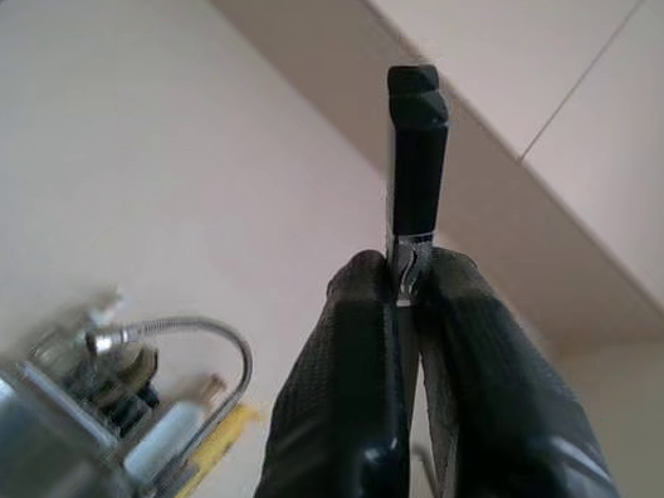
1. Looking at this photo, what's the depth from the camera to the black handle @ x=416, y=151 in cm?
7.5
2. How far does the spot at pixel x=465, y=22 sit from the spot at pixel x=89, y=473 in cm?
88.9
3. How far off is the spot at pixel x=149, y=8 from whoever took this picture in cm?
101.2
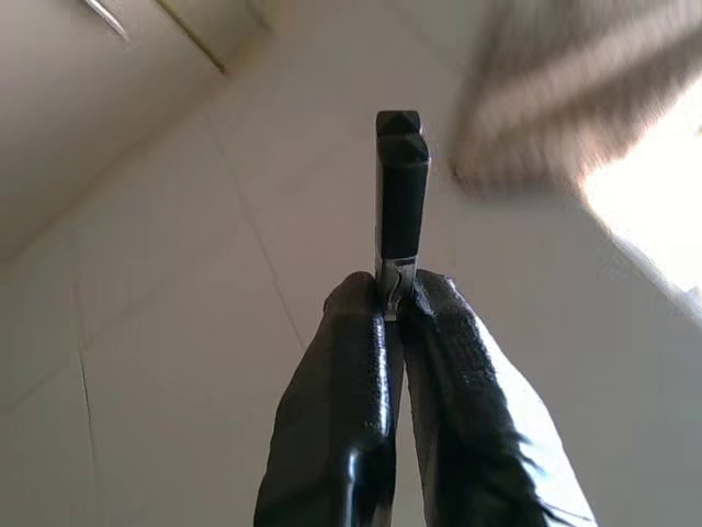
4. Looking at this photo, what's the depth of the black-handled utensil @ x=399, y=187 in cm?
7.3
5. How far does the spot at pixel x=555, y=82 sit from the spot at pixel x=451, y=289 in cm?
38.8
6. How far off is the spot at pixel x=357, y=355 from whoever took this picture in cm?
6.6
